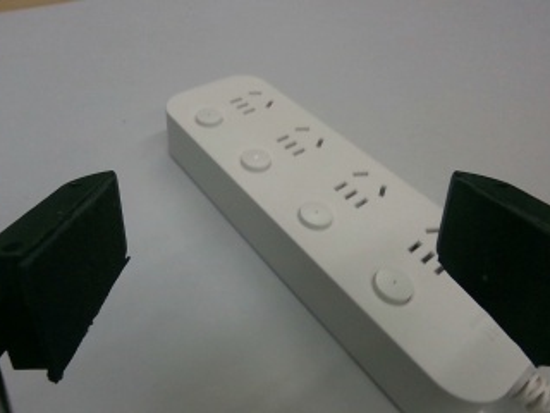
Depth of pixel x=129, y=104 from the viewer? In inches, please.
10.2 in
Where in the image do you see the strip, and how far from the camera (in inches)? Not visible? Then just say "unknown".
x=322, y=214, 6.3 in
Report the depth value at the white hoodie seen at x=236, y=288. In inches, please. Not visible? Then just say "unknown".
unknown
